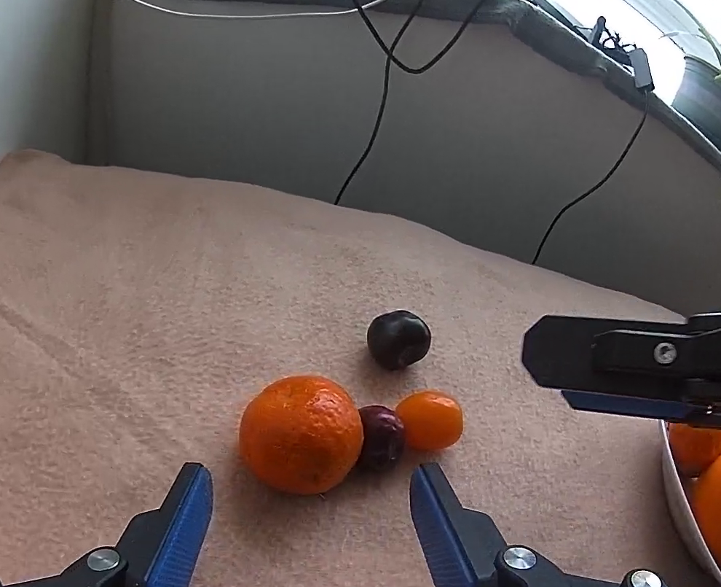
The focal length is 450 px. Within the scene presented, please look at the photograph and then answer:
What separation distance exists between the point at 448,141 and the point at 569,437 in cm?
30.0

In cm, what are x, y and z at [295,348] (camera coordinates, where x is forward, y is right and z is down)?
(19.3, -2.8, 2.4)

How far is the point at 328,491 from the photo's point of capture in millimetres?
148

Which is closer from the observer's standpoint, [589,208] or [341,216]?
[341,216]

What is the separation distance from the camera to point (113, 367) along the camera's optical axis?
0.499ft

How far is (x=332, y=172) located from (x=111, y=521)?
1.204 ft

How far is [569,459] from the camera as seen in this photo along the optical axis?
198mm

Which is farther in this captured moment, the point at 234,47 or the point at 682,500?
the point at 234,47

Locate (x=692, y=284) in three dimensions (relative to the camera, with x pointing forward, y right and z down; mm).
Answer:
(576, 536, -37)

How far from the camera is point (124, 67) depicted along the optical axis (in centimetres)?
33.6

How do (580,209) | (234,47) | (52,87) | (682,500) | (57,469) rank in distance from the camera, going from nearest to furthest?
(57,469), (682,500), (52,87), (234,47), (580,209)

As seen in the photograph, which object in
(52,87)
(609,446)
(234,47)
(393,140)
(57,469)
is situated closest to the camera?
(57,469)

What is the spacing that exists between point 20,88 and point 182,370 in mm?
252

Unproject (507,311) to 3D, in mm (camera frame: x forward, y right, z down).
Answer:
(275, 94, 10)

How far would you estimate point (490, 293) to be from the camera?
28.4 cm

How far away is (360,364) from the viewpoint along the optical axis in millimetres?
200

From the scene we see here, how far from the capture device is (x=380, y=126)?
39.8 cm

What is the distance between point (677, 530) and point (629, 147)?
0.41 metres

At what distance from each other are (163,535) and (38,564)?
6.6 centimetres

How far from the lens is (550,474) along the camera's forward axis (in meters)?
0.19

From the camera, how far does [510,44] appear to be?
1.176 ft

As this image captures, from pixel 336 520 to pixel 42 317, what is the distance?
146 mm
